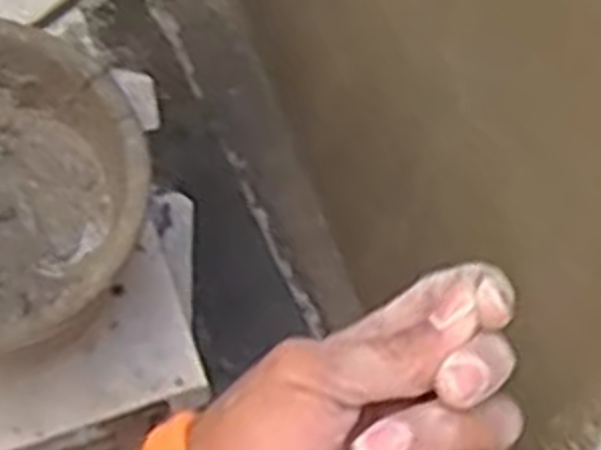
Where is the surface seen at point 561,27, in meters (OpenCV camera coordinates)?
(0.202, -0.154, 0.907)

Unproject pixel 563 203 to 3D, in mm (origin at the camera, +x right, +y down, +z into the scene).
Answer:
(219, -18, 971)

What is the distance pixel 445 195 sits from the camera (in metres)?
1.050

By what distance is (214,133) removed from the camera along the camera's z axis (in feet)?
5.487

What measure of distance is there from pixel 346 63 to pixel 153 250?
34.9 cm

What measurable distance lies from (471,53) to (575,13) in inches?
4.51

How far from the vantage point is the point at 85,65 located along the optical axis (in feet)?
2.797

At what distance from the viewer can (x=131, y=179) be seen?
817 millimetres

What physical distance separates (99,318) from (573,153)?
0.417 metres

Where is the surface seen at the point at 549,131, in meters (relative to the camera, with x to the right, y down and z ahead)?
(0.203, -0.076, 0.954)

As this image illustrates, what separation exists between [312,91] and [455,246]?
0.338m

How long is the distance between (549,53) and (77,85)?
1.216 ft

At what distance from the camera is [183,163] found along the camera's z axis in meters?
1.701

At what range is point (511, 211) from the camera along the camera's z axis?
1.004 metres

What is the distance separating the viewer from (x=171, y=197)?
106.0cm

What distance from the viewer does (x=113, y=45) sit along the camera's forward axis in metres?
1.736

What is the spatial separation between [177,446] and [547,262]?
0.686 meters

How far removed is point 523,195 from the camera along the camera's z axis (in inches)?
39.06
